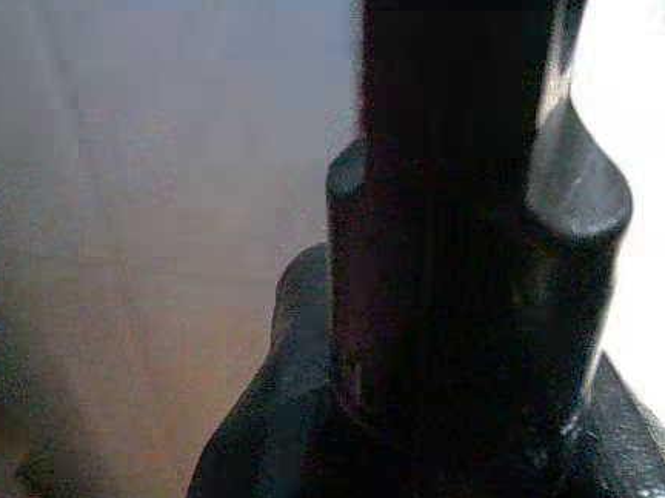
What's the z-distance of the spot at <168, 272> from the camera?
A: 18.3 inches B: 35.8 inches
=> A
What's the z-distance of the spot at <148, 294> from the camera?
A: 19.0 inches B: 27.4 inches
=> A
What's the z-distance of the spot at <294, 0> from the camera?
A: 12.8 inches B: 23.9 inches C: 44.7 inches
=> A
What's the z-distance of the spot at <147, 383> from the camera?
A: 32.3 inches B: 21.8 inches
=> B
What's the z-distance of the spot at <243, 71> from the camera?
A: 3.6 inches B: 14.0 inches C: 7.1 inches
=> B
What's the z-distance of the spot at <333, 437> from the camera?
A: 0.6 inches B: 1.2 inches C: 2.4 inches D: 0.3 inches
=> C
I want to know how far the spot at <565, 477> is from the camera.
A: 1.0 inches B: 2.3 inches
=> B
